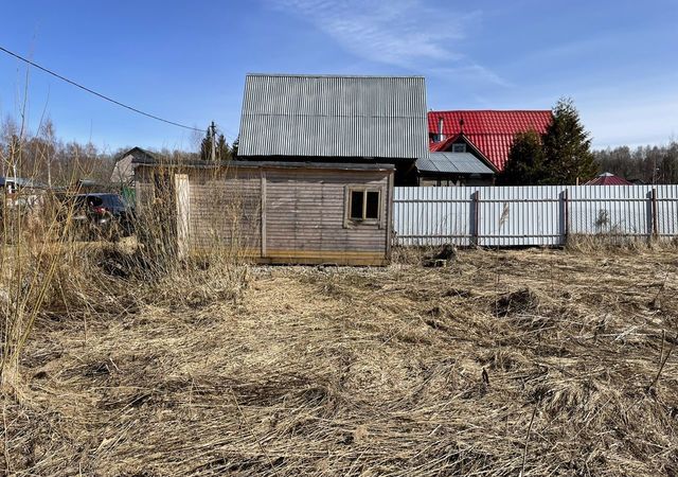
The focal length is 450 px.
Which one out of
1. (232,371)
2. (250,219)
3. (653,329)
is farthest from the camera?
(250,219)

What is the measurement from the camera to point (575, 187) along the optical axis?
14633mm

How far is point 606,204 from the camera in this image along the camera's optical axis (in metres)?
14.6

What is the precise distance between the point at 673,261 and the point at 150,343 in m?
12.4

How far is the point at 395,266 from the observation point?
11.0 metres

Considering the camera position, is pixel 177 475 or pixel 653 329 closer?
pixel 177 475

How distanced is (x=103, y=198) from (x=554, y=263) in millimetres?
15001

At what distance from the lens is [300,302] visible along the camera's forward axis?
6992 millimetres

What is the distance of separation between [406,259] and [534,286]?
429 cm

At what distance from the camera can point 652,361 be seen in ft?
14.5

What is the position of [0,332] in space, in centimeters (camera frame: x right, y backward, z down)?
(-307, -408, 85)

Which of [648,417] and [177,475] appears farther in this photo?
[648,417]

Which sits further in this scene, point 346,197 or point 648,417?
point 346,197

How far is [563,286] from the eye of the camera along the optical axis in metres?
8.14

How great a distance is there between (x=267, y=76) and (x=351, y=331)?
17522 millimetres

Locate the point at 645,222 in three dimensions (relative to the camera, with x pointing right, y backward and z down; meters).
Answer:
(9.94, -14.56, -0.53)

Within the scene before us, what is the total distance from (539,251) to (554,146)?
995 centimetres

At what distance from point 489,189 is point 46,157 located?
42.9 feet

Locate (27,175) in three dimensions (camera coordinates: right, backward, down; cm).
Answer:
(-269, -387, -54)

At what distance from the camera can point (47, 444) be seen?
2.92 meters

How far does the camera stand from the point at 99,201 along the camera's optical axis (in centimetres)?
1486

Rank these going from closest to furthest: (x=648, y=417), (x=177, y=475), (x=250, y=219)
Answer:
(x=177, y=475) → (x=648, y=417) → (x=250, y=219)

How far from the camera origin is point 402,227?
47.2 ft
